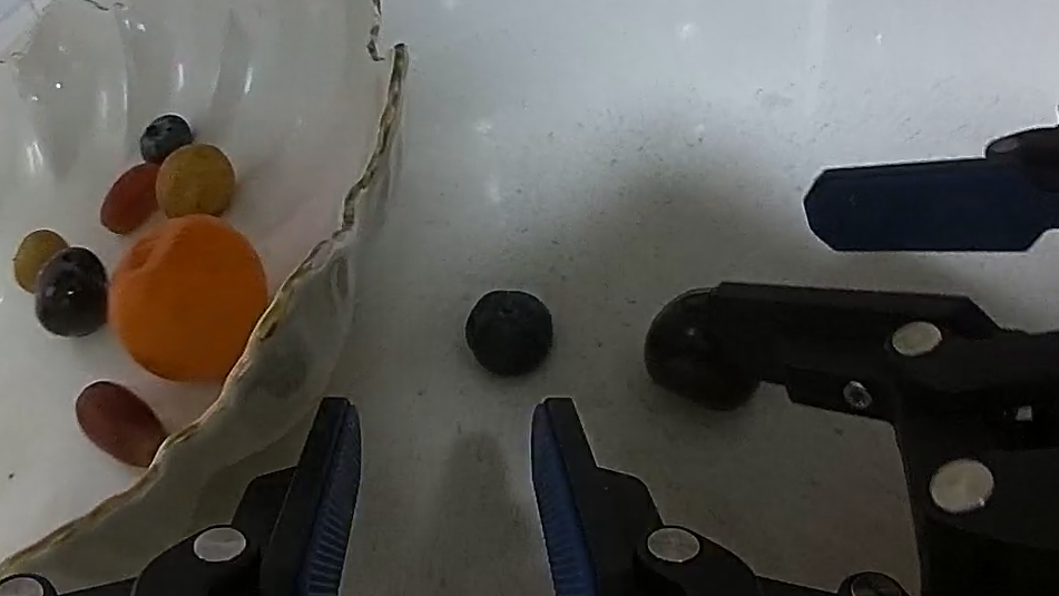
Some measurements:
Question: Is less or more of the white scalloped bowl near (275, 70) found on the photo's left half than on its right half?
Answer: More.

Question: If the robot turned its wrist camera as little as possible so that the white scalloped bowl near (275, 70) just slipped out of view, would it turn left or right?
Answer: Right.

